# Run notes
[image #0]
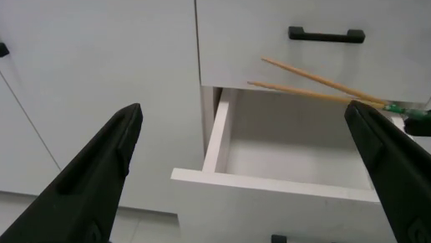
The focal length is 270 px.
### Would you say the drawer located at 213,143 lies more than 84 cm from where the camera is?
No.

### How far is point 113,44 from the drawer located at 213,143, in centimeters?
Roughly 22.0 cm.

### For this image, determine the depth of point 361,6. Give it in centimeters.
Roughly 34.8 cm.

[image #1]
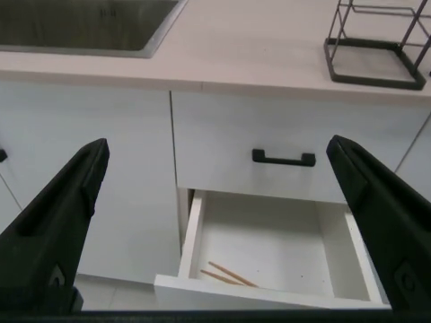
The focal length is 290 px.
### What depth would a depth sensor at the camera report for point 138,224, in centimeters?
Roughly 63.3 cm.

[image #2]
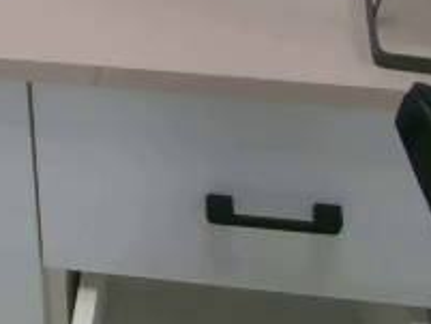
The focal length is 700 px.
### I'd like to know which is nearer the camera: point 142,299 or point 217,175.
Point 217,175.

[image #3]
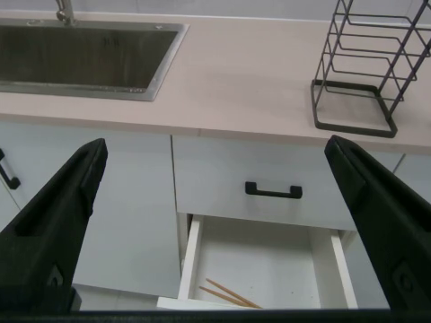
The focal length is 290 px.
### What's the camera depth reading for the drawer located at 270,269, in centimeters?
Roughly 70.4 cm.

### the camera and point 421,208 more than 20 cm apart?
No.

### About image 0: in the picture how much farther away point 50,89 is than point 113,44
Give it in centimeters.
Roughly 7.9 cm.

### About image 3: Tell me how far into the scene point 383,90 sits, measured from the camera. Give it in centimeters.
Roughly 56.6 cm.

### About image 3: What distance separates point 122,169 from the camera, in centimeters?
Roughly 53.0 cm.

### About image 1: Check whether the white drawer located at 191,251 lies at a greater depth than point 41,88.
Yes.

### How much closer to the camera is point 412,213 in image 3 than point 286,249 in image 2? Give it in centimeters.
48.8 cm.

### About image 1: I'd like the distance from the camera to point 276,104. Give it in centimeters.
Roughly 42.6 cm.

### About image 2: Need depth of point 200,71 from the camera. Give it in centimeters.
Roughly 44.4 cm.

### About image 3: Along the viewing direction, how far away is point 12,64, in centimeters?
Roughly 86.4 cm.

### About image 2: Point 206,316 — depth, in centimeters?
Roughly 77.4 cm.

